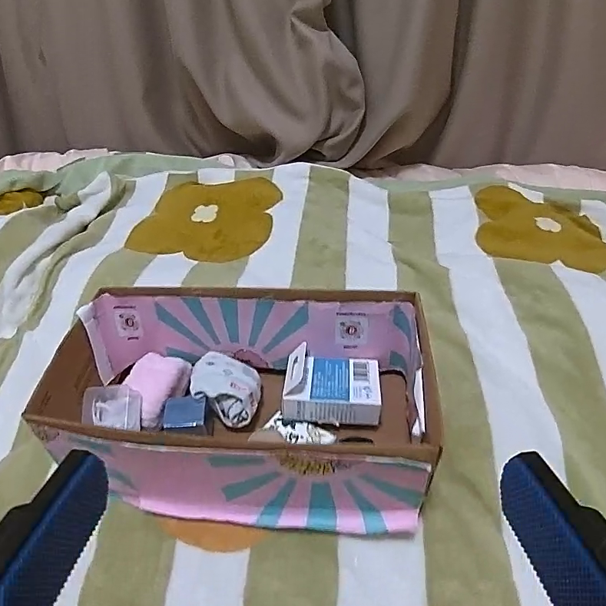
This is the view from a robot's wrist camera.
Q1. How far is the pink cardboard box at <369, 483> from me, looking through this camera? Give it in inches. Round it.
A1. Close to 12 inches.

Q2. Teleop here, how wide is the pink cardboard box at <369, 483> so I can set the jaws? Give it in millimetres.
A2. 202 millimetres or so.

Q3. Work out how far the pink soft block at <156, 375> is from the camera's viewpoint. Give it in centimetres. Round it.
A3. The camera is 43 centimetres from the pink soft block at <156, 375>.

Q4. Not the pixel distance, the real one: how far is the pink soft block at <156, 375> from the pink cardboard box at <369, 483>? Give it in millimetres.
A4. That's roughly 230 millimetres.

